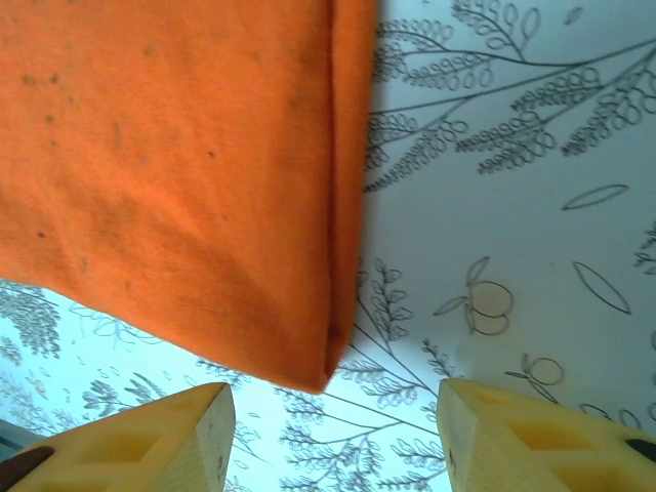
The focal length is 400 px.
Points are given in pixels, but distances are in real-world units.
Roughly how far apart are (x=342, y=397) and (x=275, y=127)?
0.079 metres

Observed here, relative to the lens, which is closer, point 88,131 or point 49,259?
point 88,131

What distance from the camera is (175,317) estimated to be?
0.123 m

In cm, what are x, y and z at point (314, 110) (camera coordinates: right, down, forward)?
(-0.4, -3.2, 9.3)

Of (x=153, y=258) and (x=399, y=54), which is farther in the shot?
(x=153, y=258)

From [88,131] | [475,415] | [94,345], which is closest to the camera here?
[475,415]

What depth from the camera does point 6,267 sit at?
0.160m

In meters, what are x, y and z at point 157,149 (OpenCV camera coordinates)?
(-0.051, -0.028, 0.117)

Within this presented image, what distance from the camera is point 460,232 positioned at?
0.090 m

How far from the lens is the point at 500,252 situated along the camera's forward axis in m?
0.087

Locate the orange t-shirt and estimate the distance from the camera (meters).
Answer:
(308, 349), 0.108 meters

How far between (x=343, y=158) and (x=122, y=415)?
0.070 m

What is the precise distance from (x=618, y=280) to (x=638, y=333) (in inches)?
0.46

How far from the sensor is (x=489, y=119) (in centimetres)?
8.1

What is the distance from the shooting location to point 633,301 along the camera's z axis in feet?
0.256

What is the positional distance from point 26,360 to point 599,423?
0.842 ft

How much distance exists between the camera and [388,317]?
10.4cm

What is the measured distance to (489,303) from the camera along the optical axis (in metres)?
0.091
